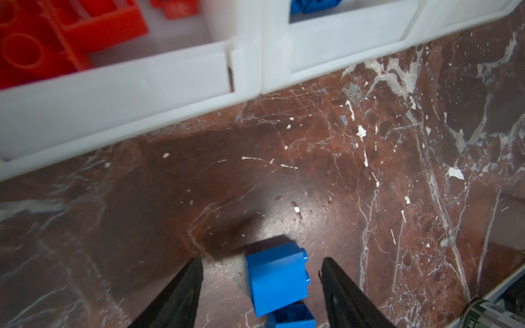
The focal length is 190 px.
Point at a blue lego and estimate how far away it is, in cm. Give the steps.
Position in the image: (277, 275)
Opposite edges: (249, 287), (305, 270)
Span in the image = sqrt((305 - 249)**2 + (287 - 270)**2) = 59 px
Real span ~ 3.9 cm
Depth = focal length * real span / span in the image = 190 * 3.9 / 59 = 12.6 cm
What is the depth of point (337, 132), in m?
0.15
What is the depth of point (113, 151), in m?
0.11
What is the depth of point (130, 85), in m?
0.07
